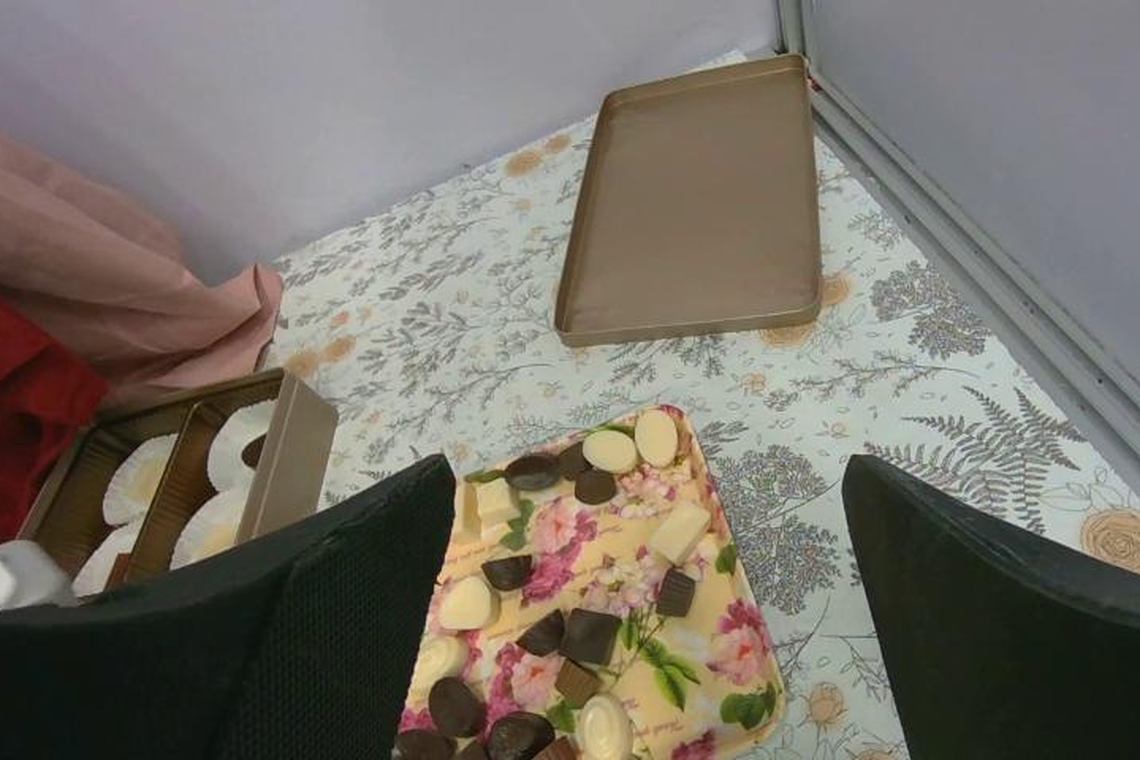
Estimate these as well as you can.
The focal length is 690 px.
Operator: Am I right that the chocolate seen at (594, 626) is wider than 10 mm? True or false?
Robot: true
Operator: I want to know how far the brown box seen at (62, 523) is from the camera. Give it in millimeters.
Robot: 513 mm
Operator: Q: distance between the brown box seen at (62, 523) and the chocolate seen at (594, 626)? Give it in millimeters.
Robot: 439 mm
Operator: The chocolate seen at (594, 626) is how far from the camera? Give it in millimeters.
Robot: 377 mm
